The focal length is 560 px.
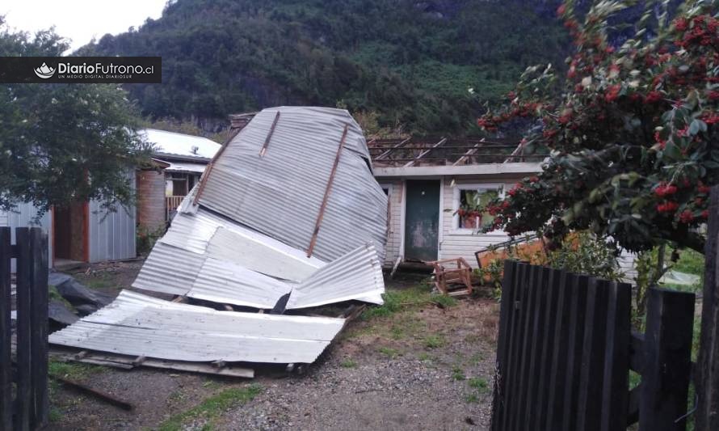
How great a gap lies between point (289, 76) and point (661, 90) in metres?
47.4

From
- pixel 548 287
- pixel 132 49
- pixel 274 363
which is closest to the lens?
pixel 548 287

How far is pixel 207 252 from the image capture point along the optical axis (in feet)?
28.6

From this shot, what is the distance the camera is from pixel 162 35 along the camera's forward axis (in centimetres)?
5147

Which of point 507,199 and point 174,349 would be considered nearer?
point 507,199

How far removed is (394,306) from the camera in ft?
30.0

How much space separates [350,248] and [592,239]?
15.0ft

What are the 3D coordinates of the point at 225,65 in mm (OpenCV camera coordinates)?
(-11581, -12945, 48250)

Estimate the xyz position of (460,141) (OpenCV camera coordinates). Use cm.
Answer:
(273, -198, 1501)

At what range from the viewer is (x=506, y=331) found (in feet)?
11.6

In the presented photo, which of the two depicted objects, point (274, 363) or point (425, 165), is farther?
point (425, 165)

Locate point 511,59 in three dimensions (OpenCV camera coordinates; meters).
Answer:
(14.27, -14.61, 52.19)

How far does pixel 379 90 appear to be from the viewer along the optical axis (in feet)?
146

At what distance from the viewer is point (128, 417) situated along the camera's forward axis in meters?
5.00

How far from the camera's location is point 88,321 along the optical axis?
23.5 ft

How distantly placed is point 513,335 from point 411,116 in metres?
37.8

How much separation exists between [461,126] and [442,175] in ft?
91.7

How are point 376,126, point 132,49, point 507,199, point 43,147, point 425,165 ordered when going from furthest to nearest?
point 132,49, point 376,126, point 425,165, point 43,147, point 507,199

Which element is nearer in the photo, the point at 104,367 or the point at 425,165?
the point at 104,367

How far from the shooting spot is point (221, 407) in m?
5.16

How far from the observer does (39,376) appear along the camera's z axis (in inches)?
161

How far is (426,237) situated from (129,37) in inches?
1971

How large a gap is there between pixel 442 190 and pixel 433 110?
2970cm
